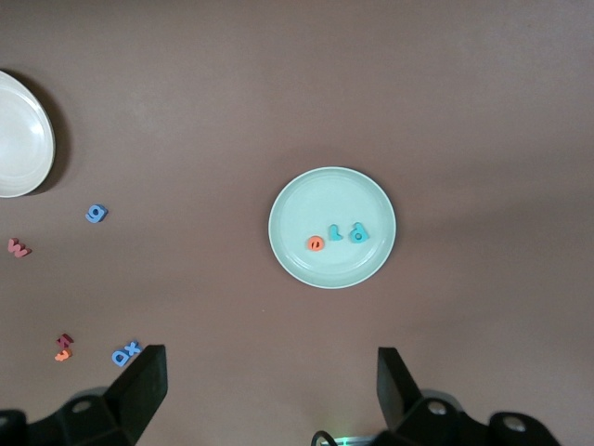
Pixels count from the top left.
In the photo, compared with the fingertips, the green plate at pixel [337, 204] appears higher.
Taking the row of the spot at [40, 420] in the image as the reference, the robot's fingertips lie above it.
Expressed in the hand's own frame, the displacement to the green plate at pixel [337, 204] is 8 cm right, 4 cm up and 42 cm forward.
